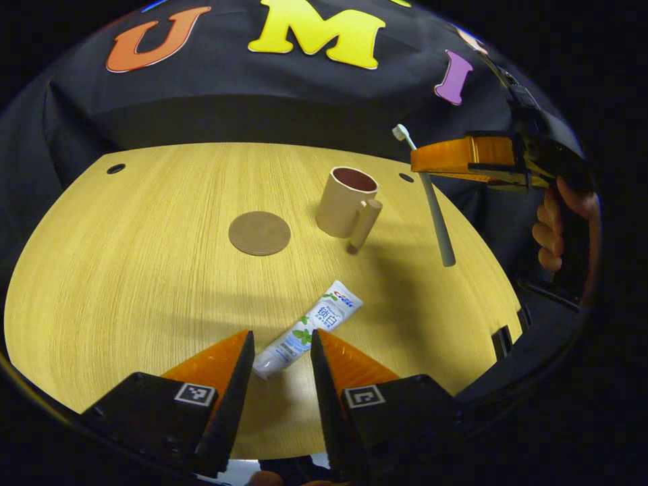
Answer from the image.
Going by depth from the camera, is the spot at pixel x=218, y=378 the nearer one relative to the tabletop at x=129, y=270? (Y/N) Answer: Y
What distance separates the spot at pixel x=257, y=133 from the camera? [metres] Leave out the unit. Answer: 0.563
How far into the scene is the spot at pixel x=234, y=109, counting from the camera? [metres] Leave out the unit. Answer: 0.473
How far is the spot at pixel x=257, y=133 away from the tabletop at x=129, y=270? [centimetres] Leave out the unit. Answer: 56.0
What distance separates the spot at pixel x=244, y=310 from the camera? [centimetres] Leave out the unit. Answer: 24.5
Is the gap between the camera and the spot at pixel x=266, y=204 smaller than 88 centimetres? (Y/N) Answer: Y
